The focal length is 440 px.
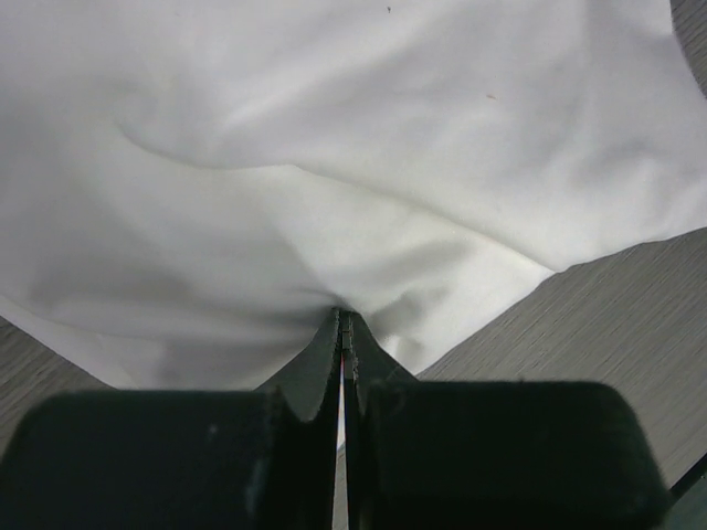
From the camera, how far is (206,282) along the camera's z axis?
0.125 metres

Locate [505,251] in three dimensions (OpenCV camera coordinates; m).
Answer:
(0.047, -0.005, 0.135)

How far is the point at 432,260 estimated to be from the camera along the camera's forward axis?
133 millimetres

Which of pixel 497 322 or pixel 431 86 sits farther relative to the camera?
pixel 497 322

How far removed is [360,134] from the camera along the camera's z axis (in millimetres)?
113

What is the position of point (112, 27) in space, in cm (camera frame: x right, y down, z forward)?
(-5.4, -5.4, 9.6)

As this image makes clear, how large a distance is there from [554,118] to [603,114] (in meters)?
0.018

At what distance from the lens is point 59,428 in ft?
0.105

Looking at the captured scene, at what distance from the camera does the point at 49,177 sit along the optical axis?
10.6 centimetres

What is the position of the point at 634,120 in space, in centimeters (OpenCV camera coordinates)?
(8.8, -4.6, 13.4)

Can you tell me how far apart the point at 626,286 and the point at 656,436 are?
0.119 metres

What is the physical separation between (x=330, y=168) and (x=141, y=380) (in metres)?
0.087

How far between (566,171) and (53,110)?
5.40 inches

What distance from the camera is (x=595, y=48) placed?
0.131 meters

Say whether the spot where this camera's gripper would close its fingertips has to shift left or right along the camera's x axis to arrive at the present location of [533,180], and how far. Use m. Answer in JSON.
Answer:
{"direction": "right", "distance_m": 0.056}

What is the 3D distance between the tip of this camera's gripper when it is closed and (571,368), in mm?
130

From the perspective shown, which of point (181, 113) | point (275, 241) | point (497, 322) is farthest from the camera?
point (497, 322)

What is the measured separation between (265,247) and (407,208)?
0.141 feet

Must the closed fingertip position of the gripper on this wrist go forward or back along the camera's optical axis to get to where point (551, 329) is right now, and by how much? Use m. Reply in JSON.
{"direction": "forward", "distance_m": 0.048}

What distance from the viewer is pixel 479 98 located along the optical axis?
0.399 ft

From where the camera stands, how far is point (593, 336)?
21.0cm

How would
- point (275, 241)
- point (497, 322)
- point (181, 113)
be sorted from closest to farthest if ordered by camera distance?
point (181, 113) < point (275, 241) < point (497, 322)

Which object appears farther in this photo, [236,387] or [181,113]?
[236,387]

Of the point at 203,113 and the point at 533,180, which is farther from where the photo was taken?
the point at 533,180

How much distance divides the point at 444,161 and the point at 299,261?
5.0 cm

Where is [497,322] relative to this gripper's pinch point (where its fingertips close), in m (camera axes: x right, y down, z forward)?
(0.064, 0.005, 0.035)

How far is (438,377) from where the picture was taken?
0.181 meters
